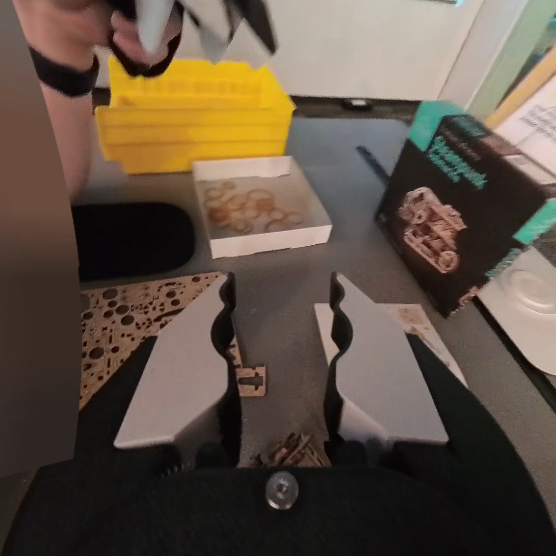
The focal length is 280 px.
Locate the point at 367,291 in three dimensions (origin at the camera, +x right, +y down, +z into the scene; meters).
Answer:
(0.120, 0.021, 0.360)

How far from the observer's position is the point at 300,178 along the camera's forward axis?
47.2 cm

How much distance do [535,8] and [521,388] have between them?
3.491m

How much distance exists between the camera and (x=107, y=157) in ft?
1.461

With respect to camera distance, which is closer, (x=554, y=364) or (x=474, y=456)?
(x=474, y=456)

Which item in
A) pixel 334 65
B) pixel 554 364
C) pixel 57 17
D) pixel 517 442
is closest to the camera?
pixel 57 17

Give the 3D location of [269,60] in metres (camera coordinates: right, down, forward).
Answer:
(-0.060, -1.815, 2.480)

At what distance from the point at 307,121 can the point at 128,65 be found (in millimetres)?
524

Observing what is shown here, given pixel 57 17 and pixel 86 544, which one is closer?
pixel 86 544

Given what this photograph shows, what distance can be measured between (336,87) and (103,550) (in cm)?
330.3

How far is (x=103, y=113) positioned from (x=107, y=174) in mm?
102

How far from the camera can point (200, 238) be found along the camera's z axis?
0.396m

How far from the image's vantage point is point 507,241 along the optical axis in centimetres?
25.1

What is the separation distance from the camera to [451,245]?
1.025ft

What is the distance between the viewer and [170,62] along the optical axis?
0.249m

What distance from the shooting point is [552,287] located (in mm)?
379

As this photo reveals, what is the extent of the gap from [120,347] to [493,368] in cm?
41.1

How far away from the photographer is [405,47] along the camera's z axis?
2624 millimetres

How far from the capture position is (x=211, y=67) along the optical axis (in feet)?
1.826

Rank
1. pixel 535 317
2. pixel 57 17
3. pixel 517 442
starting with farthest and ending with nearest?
pixel 535 317 → pixel 517 442 → pixel 57 17

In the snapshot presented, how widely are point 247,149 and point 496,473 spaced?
0.515 meters

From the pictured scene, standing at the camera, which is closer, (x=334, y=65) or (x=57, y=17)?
(x=57, y=17)

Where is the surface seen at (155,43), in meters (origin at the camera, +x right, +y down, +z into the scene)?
(-0.071, -0.136, 0.175)
